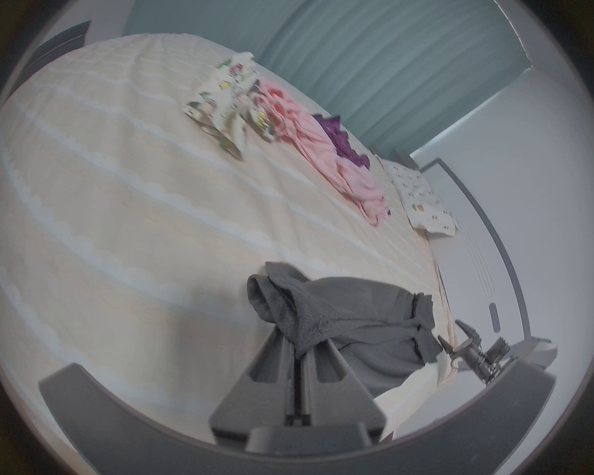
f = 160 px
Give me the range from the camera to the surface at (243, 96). Somewhere near 21.1 cm.
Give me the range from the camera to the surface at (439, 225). Somewhere near 75.0 cm.
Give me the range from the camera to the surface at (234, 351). Somewhere near 10.7 cm.
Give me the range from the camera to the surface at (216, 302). Somewhere near 11.8 cm.
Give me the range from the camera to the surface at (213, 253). Somewhere near 13.5 cm.
